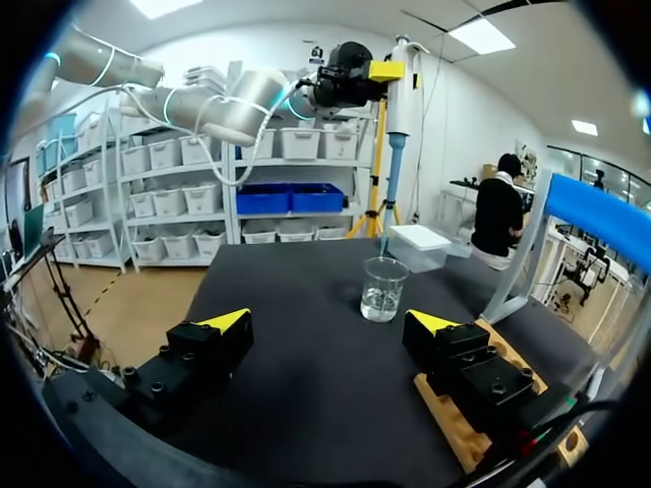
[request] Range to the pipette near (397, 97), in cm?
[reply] Its depth is about 19.4 centimetres.
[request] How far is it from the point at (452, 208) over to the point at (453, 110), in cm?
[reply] That's roughly 137.6 centimetres.
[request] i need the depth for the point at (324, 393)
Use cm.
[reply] Close to 18.7 centimetres.
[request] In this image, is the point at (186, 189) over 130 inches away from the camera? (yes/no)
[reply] no
